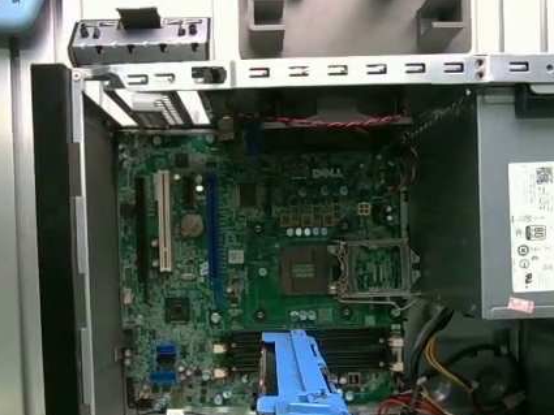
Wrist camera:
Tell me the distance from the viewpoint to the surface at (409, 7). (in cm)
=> The surface at (409, 7) sits about 47.8 cm away.
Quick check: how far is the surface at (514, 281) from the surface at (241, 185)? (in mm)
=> roughly 232 mm
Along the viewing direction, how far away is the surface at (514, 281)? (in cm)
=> I'd estimate 31.0 cm.
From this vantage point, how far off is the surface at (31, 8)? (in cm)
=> Close to 44.0 cm.
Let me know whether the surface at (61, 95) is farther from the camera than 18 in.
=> No.
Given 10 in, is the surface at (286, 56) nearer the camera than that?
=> No.
